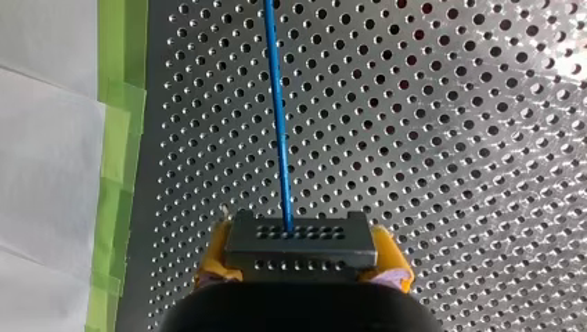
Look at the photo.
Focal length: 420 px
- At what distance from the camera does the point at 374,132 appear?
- around 14.5 inches
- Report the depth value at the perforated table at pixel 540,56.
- around 12.6 inches
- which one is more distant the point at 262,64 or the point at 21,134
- the point at 21,134
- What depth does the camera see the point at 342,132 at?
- around 14.8 inches
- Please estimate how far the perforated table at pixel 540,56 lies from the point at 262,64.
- around 8.8 inches
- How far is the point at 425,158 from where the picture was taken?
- around 14.5 inches
